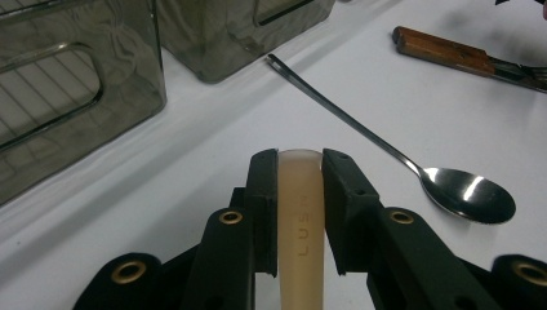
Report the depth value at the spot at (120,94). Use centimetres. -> About 13.3 cm.
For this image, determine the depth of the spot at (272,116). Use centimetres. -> About 18.5 cm.
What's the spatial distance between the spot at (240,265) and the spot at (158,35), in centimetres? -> About 11.6 cm.
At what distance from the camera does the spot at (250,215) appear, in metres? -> About 0.070 m.
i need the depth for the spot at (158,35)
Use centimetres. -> About 12.8 cm.
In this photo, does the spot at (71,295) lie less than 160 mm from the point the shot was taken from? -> Yes.
